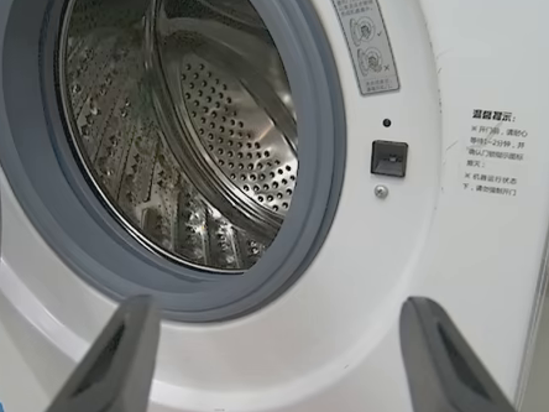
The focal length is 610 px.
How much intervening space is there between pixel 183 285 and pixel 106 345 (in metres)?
0.47

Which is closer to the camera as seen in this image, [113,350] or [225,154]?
[113,350]

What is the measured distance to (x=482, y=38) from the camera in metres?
0.33

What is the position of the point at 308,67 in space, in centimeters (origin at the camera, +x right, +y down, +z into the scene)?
(2.1, -8.8, 40.2)

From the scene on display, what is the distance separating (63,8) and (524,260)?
1.504 feet

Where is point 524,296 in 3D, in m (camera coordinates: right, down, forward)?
(0.150, 0.055, 0.366)

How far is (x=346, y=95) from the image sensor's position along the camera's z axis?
40.0cm

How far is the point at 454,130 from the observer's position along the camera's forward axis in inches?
13.95

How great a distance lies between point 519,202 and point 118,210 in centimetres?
43.1

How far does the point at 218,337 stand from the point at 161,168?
40.6 cm

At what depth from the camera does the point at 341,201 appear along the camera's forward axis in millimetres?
426

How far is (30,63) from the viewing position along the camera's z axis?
1.855 feet

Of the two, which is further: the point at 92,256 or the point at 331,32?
the point at 92,256

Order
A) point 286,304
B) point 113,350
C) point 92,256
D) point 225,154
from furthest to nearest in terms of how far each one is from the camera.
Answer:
point 225,154, point 92,256, point 286,304, point 113,350

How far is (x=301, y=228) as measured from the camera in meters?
0.44

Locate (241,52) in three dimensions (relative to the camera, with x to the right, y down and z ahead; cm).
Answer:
(-4.7, -20.6, 84.6)

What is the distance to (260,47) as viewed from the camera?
0.82 metres

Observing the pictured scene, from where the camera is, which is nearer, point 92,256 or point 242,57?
point 92,256

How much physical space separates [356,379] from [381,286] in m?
0.07

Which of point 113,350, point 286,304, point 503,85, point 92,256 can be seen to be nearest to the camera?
point 113,350

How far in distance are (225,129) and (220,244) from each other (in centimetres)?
17.4

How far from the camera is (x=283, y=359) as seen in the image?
1.607 feet

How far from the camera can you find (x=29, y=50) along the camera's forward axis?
1.831 ft
